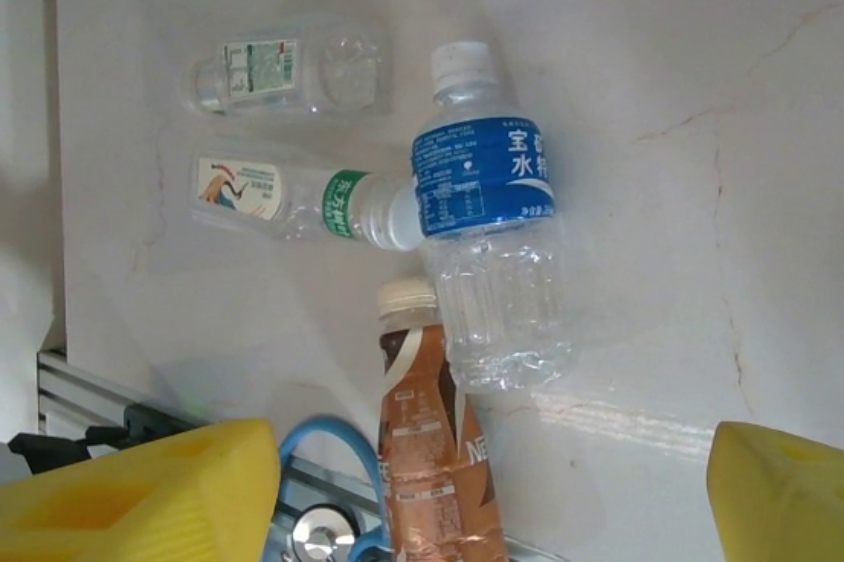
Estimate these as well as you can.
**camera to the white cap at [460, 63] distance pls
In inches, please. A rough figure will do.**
11in

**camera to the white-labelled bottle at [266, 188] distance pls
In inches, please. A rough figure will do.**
13in

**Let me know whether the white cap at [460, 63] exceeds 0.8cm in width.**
yes

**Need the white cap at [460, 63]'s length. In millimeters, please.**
29mm

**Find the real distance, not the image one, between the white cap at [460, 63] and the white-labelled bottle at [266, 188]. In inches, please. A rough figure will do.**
5in

